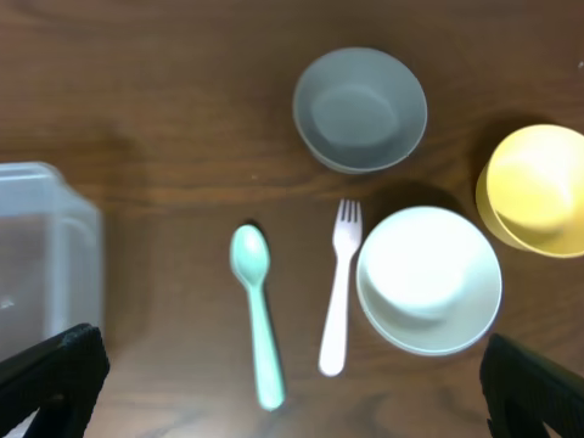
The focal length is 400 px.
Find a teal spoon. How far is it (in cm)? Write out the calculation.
Pixel: (256, 309)
Edge pixels: (246, 224), (267, 409)
Apparent size = √((267 − 246)² + (409 − 224)²) = 186 px
Actual size ≈ 16.1 cm
Distance = focal length × actual size / apparent size = 400 × 16.1 / 186 = 34.6 cm
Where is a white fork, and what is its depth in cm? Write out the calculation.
Pixel: (336, 286)
Edge pixels: (328, 376), (352, 201)
Apparent size = √((352 − 328)² + (376 − 201)²) = 177 px
Actual size ≈ 15.9 cm
Distance = focal length × actual size / apparent size = 400 × 15.9 / 177 = 35.9 cm
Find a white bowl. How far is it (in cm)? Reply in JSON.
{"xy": [428, 279], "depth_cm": 36.5}
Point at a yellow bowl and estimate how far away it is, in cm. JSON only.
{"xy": [550, 190], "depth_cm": 38.4}
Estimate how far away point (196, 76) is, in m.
0.405
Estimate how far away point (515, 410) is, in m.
0.082
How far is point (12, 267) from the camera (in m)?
0.360
